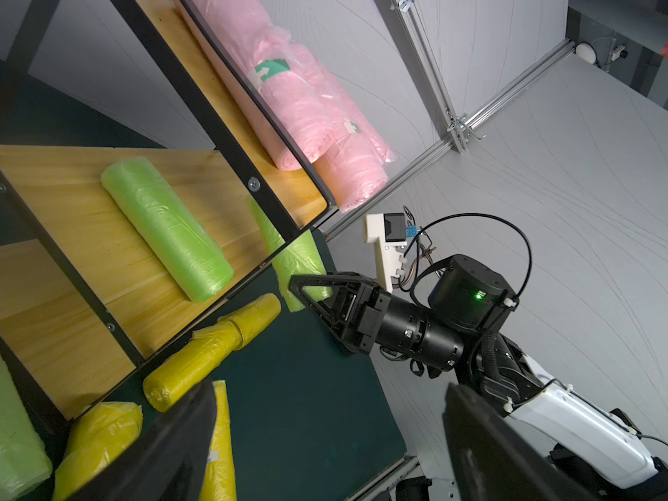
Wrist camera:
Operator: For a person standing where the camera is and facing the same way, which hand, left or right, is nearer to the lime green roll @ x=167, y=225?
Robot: Left
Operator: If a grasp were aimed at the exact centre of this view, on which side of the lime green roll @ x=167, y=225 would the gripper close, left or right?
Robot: Right
